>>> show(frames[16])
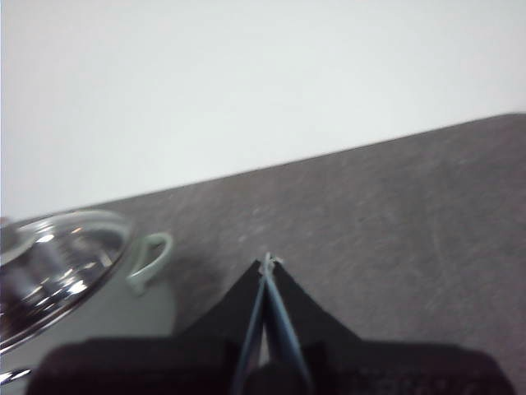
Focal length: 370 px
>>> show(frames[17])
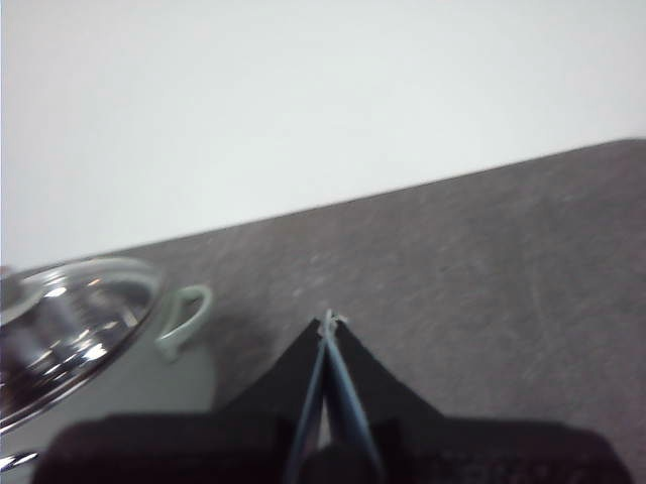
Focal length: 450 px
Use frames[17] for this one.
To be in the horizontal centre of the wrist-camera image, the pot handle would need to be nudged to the right.
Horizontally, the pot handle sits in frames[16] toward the left.
